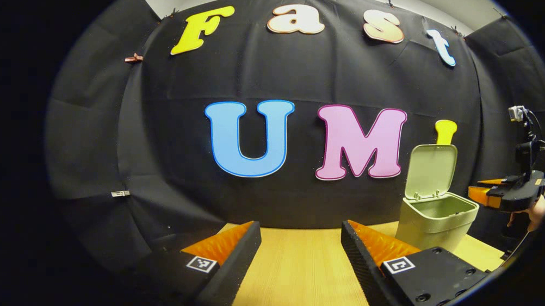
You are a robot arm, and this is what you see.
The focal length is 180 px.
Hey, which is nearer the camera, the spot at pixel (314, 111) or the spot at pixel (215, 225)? spot at pixel (314, 111)
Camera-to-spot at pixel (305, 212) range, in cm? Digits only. 67.9
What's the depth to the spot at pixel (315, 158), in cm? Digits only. 60.2
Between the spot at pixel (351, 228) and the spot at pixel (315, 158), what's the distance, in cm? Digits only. 49.2
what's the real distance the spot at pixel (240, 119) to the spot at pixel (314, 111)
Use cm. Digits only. 26.6
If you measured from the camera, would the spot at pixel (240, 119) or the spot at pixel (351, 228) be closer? spot at pixel (351, 228)
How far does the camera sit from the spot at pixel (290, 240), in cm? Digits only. 65.8
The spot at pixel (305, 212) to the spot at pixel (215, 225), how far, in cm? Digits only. 45.4
